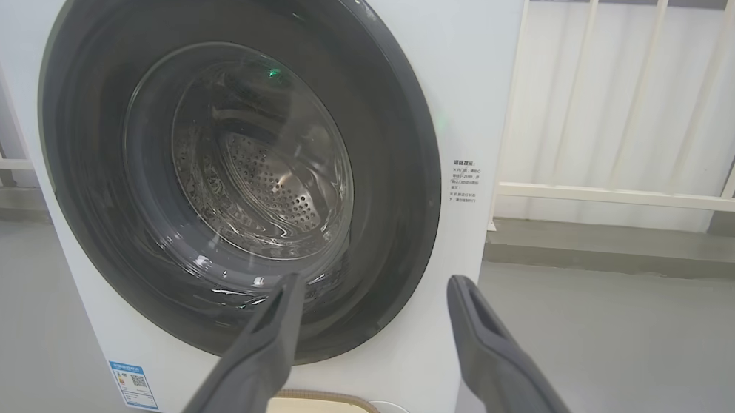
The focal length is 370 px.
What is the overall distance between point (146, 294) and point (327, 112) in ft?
1.15

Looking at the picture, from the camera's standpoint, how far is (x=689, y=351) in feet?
2.70

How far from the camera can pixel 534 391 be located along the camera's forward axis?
6.6 centimetres

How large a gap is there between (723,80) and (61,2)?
1.64 metres

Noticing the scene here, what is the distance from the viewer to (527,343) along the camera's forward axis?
85.2 cm

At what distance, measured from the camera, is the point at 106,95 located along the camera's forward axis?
0.42 meters

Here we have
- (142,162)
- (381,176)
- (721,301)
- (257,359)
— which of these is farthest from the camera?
(721,301)

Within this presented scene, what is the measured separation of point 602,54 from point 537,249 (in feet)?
2.13

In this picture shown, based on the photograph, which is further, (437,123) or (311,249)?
(311,249)

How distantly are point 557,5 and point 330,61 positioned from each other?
1.16 metres

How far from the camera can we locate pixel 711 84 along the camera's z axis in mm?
1111

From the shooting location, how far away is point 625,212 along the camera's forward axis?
1.40 m

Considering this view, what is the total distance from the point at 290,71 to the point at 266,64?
0.03 meters

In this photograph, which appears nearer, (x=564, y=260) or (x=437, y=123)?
(x=437, y=123)

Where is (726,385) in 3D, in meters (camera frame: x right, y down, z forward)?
(0.776, 0.382, 0.718)

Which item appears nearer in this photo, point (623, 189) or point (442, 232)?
point (442, 232)

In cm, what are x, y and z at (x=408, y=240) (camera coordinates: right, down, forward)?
(4.2, 3.6, 38.4)

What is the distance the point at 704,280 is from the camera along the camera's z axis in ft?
3.73

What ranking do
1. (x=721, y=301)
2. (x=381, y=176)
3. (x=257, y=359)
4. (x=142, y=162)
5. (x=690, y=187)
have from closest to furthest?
(x=257, y=359) < (x=381, y=176) < (x=142, y=162) < (x=721, y=301) < (x=690, y=187)

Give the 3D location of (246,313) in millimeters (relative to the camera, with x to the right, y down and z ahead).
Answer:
(-160, 140, 466)

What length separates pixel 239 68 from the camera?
1.372ft

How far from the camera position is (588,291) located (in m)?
1.07

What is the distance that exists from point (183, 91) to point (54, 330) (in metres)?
0.85
